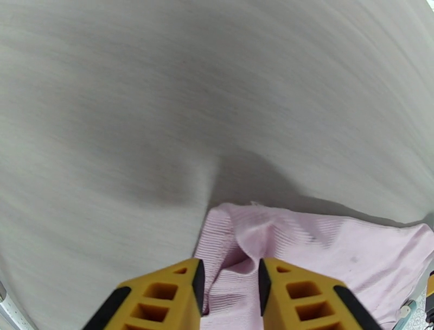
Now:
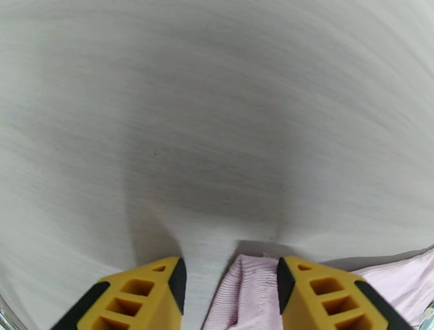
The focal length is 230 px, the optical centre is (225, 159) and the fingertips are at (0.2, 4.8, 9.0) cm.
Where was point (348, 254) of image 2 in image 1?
[334, 197]
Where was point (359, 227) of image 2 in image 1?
[342, 168]
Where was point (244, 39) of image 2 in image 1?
out of view
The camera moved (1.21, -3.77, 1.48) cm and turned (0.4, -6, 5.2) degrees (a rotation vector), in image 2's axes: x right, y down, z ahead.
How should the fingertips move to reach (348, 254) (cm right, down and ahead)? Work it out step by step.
In image 1: (334, 197)
Lens distortion: too large to triangulate
Estimated depth ≈ 10.7 cm
Right of the camera ≈ 7.0 cm
Down from the camera ≈ 5.4 cm
From the fingertips = (right, down, depth) - fingertips = (7.0, 5.4, 10.7) - (0.2, 4.8, 9.0) = (6.8, 0.6, 1.7) cm
Between the fingers? no
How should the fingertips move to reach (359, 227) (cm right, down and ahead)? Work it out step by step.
In image 1: (342, 168)
Lens distortion: too large to triangulate
Estimated depth ≈ 10.3 cm
Right of the camera ≈ 7.2 cm
Down from the camera ≈ 3.7 cm
From the fingertips = (right, down, depth) - fingertips = (7.2, 3.7, 10.3) - (0.2, 4.8, 9.0) = (7.0, -1.1, 1.3) cm
Between the fingers? no
